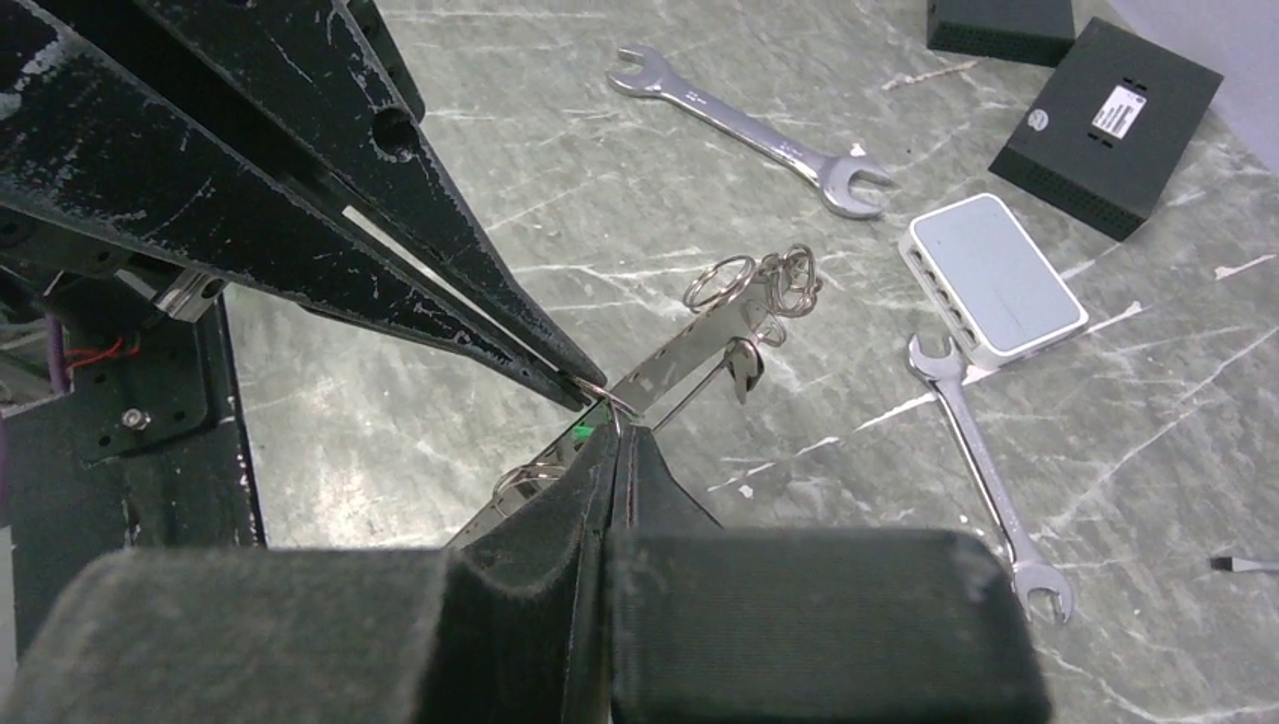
I need the width of the white multi-port box. Use cm. Answer: 7.3 centimeters
How long is the white multi-port box from one end to the other? Use cm. Answer: 10.4 centimeters
Can you tell how far the silver wrench at column 833, row 172 is from the camera? Use cm. Answer: 44.9 centimeters
Where along the depth axis is the white multi-port box, counting from the camera? Use cm. Answer: 39.7 centimeters
